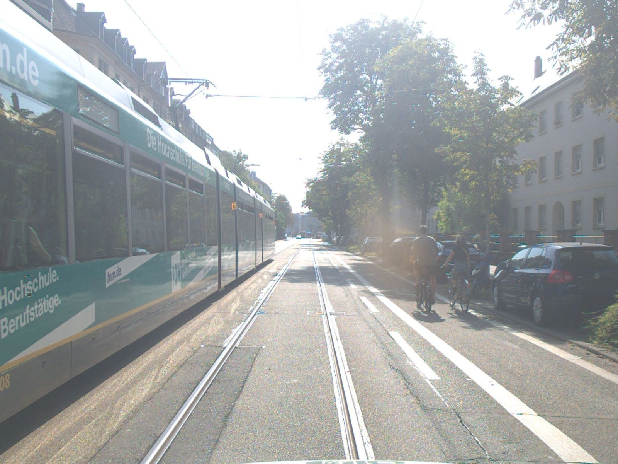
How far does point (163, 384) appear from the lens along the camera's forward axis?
6.61 meters

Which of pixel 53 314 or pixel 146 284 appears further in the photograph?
pixel 146 284

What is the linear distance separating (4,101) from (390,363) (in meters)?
5.19

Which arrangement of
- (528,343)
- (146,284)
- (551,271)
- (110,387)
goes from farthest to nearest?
(551,271)
(528,343)
(146,284)
(110,387)

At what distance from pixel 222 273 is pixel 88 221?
29.4 ft

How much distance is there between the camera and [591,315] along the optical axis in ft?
36.4

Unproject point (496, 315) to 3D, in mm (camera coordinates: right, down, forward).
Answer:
(4124, 1743, 13616)

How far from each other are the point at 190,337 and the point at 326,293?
8.11 m

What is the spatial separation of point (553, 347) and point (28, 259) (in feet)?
25.2

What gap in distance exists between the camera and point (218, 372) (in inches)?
281

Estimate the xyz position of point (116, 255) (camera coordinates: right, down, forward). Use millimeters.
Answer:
(-2119, 247, 6897)

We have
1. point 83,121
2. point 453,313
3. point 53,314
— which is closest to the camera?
point 53,314

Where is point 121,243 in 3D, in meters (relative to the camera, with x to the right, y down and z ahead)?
(-2.12, 0.12, 7.11)

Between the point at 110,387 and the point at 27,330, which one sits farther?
the point at 110,387

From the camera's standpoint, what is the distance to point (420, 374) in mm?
6945

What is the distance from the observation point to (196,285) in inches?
447

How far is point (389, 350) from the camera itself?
8523mm

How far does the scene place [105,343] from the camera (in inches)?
247

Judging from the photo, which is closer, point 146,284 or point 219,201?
point 146,284

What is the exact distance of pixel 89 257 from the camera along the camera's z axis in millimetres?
5892

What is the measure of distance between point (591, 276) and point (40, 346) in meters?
9.46

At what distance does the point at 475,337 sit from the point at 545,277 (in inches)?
88.6

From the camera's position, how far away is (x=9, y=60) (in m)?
4.42
